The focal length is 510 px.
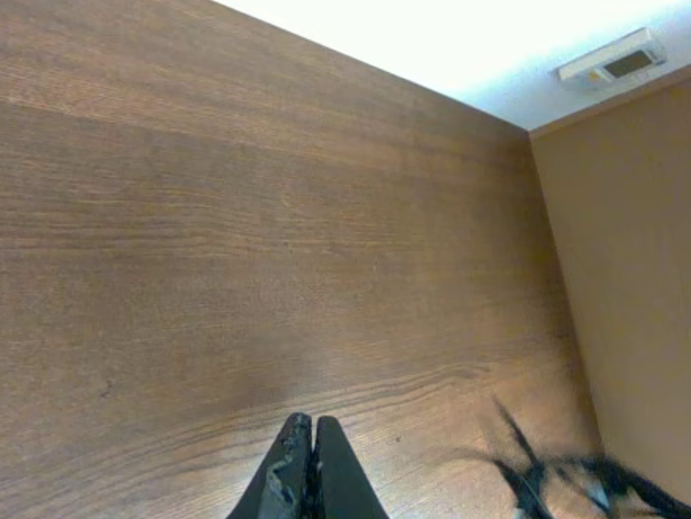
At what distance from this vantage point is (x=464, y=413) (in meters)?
0.639

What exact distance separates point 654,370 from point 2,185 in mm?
988

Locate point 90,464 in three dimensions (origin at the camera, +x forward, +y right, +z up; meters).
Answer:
(0.313, -0.162, -0.130)

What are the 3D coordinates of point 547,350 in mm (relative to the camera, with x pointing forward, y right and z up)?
(865, 338, -152)

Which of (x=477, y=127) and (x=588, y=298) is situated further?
(x=588, y=298)

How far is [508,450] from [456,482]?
0.459 feet

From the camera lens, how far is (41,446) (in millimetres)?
295

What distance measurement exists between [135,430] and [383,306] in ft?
0.985

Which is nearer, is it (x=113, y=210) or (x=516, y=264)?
(x=113, y=210)

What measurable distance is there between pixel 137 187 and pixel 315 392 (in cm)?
23.6

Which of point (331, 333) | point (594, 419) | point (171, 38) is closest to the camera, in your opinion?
point (171, 38)

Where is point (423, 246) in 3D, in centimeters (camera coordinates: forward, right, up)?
(65.3, 9.9, 1.6)

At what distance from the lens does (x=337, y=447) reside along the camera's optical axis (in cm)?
7.8

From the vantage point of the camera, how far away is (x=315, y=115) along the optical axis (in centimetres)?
55.4

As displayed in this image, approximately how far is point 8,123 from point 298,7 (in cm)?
31.4

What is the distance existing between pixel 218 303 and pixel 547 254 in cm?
73.2

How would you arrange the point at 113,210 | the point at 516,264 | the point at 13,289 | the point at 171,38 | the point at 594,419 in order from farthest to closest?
the point at 594,419 → the point at 516,264 → the point at 171,38 → the point at 113,210 → the point at 13,289

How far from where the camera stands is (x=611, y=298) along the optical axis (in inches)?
37.19

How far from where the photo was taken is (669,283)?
0.886m

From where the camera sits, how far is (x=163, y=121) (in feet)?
1.342

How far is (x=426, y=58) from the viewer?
2.224 ft

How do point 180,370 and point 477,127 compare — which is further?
point 477,127

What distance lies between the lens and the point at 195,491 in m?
0.360
